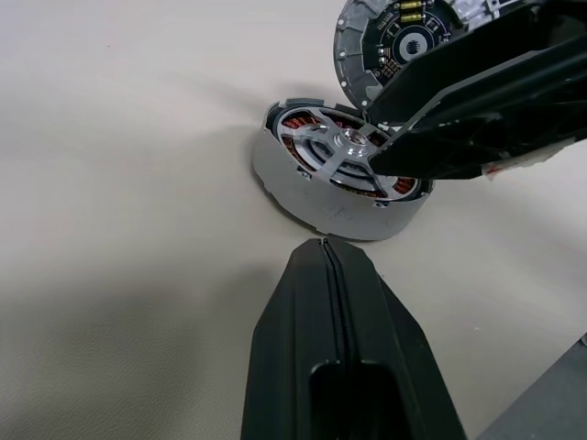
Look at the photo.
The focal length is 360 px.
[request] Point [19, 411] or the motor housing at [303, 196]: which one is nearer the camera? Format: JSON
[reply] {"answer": "point [19, 411]"}
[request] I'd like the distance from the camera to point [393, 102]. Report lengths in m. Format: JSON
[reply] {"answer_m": 0.147}
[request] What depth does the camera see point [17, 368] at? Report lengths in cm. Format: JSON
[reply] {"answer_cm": 8.8}
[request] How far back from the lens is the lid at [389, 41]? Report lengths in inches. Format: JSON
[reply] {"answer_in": 6.5}
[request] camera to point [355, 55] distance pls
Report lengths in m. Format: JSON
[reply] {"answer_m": 0.173}
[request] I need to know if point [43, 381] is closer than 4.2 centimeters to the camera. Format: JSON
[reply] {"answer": false}
